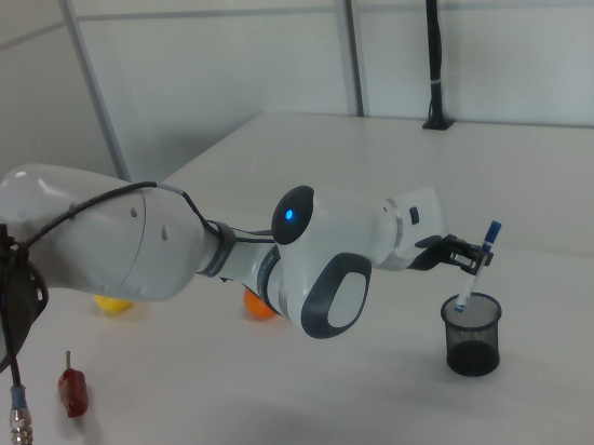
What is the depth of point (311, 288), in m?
0.736
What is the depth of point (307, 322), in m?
0.747
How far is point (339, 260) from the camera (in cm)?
73.5
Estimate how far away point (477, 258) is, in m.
0.856
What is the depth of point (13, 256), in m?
0.507
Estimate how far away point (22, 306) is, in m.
0.504
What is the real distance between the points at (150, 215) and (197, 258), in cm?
6.4
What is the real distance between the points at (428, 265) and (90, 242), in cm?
43.7
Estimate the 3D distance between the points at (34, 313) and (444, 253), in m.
0.502
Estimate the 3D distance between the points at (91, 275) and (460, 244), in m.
0.496
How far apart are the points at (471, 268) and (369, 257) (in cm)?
16.4
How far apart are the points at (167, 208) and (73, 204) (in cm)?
8.3
